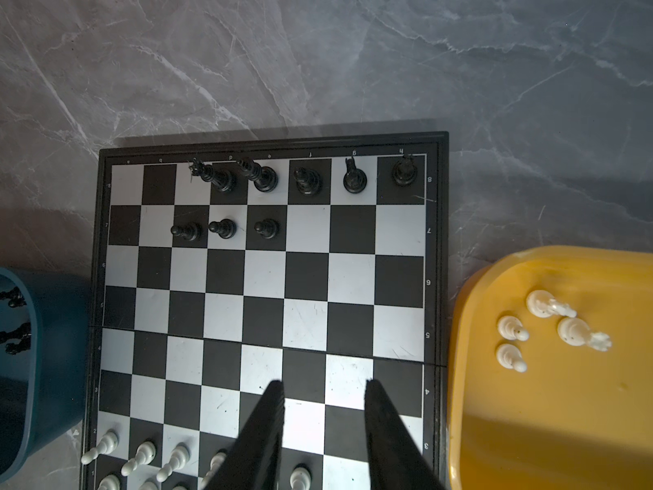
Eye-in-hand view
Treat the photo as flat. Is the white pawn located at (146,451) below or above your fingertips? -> below
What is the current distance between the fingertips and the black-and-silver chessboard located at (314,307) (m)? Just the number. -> 0.122
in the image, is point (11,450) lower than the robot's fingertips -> yes
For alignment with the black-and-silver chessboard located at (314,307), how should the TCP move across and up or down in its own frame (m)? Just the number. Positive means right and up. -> (-0.005, -0.055)
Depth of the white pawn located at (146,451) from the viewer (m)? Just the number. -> 0.234
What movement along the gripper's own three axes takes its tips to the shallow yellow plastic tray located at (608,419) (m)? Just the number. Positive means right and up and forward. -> (+0.196, -0.101, +0.052)
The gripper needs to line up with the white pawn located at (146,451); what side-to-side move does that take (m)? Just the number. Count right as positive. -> -0.149
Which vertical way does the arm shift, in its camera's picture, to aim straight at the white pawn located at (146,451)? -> down
